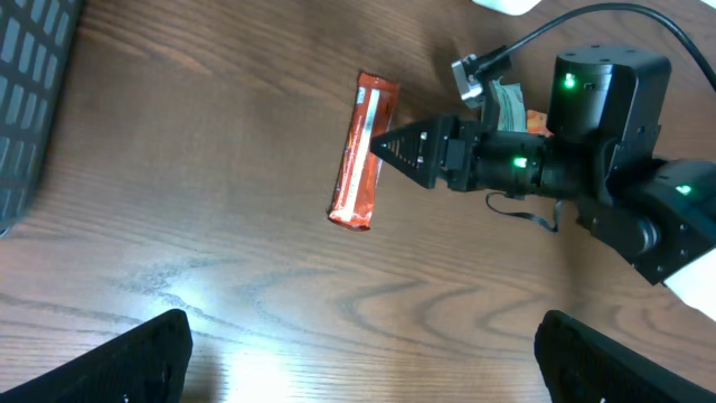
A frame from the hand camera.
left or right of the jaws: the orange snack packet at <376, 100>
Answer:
Right, no doubt.
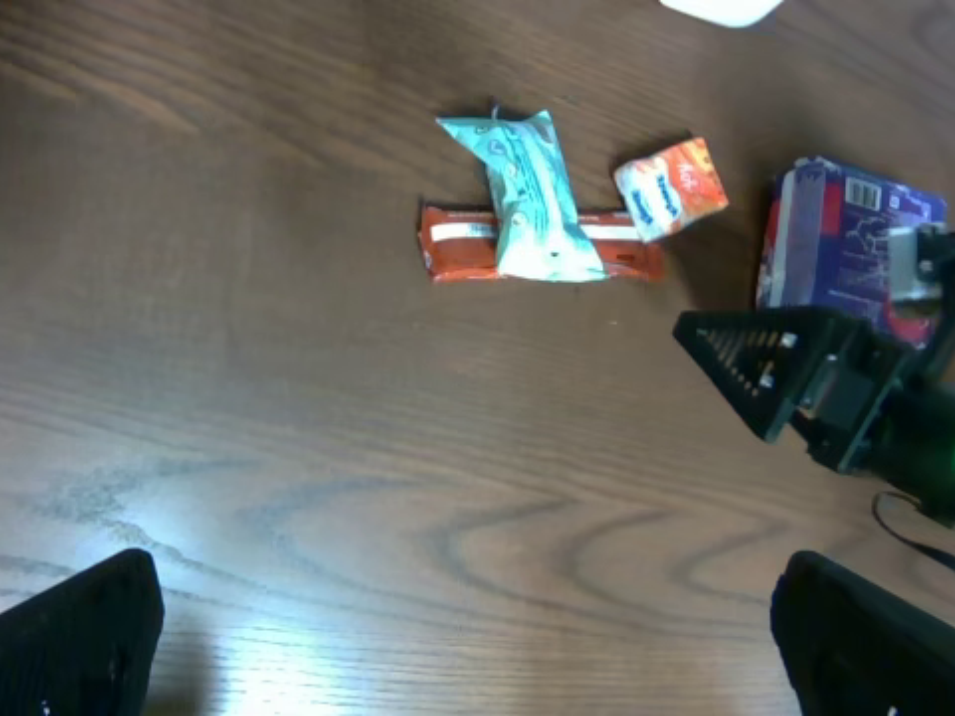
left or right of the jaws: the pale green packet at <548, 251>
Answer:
Right, no doubt.
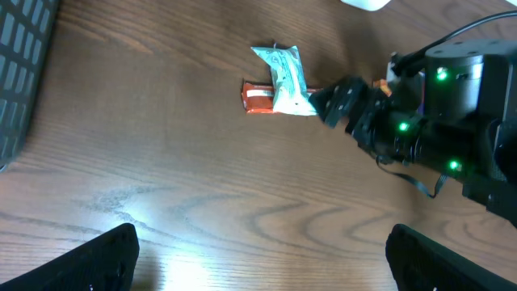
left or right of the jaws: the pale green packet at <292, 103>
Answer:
Right, no doubt.
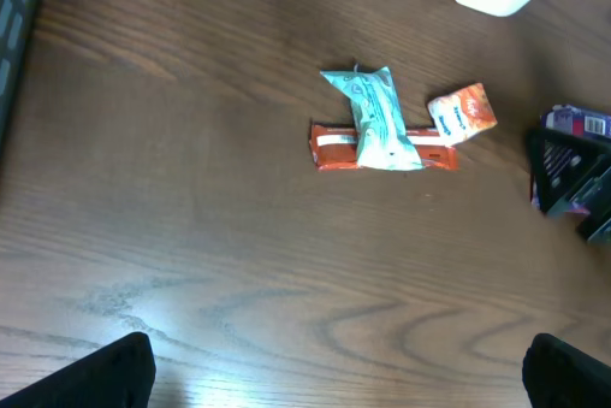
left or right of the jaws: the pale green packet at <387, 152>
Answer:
Right, no doubt.
